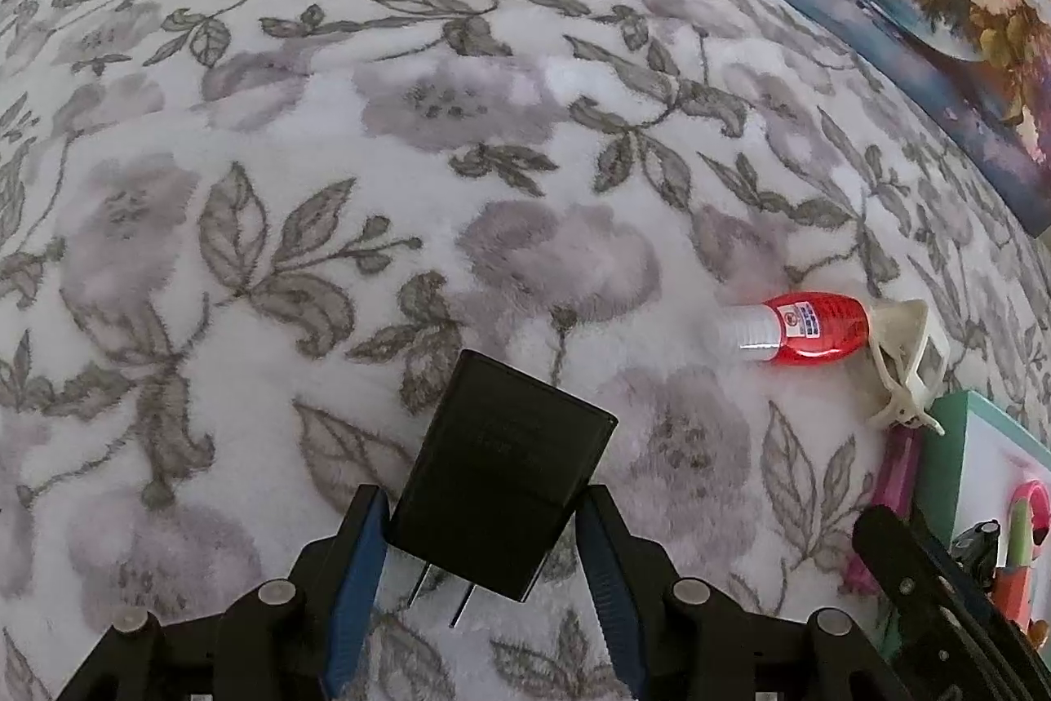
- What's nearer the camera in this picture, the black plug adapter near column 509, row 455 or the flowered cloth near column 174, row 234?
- the black plug adapter
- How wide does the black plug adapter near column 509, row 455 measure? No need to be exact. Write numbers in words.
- thirty-eight millimetres
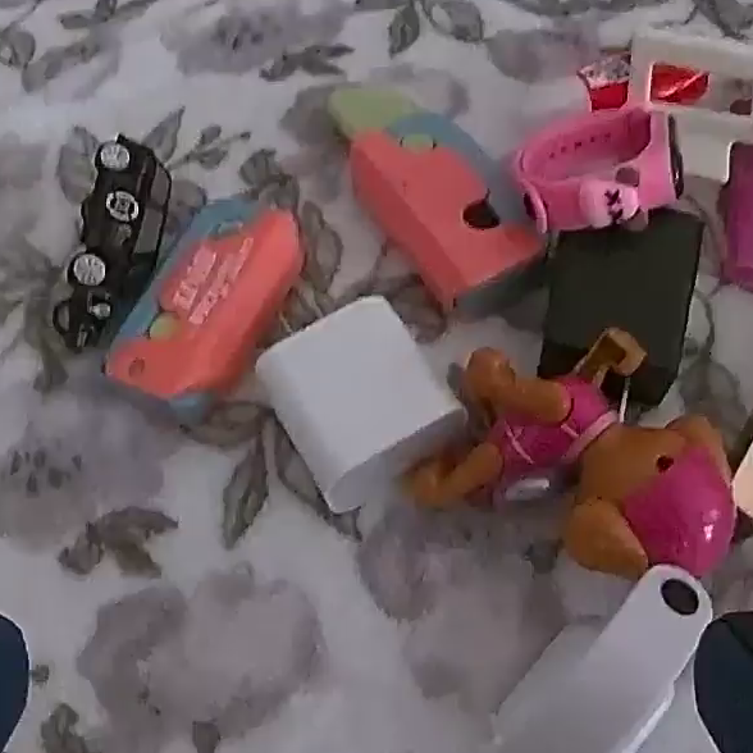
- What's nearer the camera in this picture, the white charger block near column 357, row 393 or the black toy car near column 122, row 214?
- the white charger block
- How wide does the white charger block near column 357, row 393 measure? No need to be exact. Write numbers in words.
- forty millimetres
